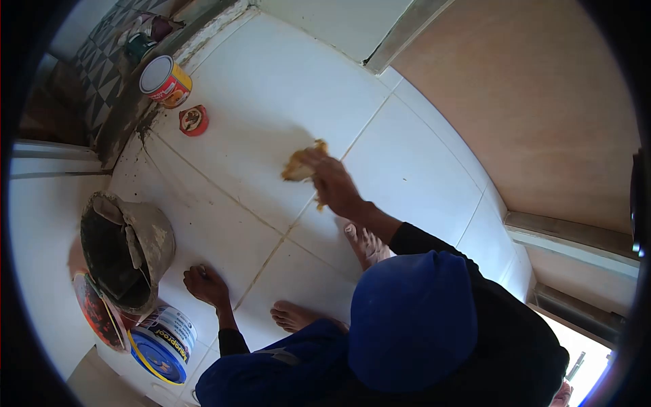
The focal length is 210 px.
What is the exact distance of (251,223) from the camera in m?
0.493

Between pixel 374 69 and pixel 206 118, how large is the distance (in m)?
0.465

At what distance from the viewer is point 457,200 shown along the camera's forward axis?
601 mm

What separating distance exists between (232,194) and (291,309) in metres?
0.340

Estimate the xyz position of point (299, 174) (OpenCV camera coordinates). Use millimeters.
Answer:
(-60, -54, 409)

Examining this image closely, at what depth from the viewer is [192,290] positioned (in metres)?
0.444

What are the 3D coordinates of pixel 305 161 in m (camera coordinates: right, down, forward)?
(-0.048, -0.083, 0.424)

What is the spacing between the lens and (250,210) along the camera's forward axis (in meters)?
0.491

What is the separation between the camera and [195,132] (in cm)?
41.2

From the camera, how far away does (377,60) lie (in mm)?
450

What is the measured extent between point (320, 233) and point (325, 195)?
0.416 ft

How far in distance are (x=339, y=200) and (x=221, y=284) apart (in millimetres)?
366

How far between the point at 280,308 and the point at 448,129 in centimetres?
75.0

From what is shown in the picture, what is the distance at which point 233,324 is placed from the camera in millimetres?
425

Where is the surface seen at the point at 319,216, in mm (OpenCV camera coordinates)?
(-24, 35, 513)

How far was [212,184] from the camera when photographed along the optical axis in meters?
0.468

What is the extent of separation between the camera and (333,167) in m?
0.425
